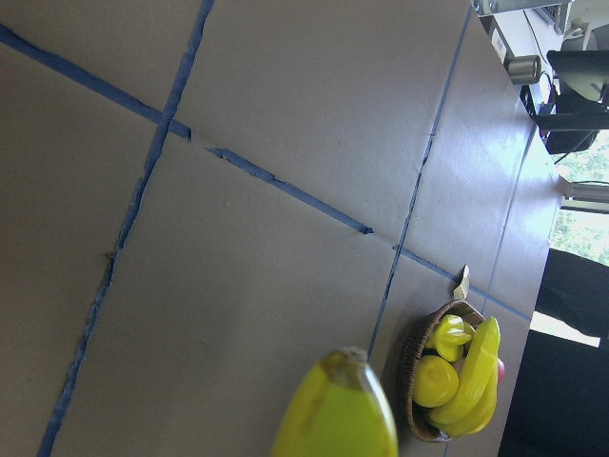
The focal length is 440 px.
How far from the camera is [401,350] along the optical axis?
2.224ft

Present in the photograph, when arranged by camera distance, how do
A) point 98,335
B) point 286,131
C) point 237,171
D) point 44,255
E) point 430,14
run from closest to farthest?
1. point 44,255
2. point 98,335
3. point 237,171
4. point 286,131
5. point 430,14

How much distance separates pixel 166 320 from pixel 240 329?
3.33 inches

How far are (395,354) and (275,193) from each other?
36.1 cm

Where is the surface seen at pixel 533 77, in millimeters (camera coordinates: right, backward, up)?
(467, -903, 314)

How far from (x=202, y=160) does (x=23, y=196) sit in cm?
13.5

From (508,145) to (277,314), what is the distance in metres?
0.665

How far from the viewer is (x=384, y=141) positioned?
0.565 metres

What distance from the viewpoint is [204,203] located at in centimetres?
37.7

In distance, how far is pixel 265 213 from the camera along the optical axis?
0.432m

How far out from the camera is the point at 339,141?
498mm

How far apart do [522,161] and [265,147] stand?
759 mm

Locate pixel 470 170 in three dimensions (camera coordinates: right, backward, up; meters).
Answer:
(0.288, -0.771, 0.105)

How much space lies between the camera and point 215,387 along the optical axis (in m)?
0.418

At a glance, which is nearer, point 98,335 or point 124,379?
point 98,335

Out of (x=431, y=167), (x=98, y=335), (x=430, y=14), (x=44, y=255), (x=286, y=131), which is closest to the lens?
(x=44, y=255)

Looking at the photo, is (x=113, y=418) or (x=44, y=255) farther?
(x=113, y=418)

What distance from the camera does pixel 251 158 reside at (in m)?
0.409

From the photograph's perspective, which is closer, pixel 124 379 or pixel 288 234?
pixel 124 379

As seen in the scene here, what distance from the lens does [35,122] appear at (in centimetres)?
27.7

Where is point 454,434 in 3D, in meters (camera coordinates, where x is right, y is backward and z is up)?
(0.235, -0.695, -0.320)

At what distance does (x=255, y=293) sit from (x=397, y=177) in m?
0.273

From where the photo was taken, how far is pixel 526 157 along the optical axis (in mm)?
988
